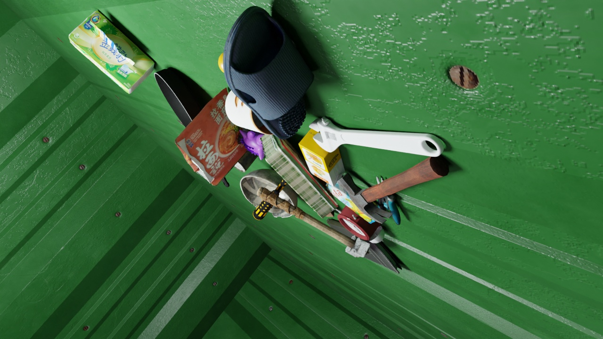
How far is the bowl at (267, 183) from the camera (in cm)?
124.1
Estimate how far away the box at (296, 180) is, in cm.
93.0
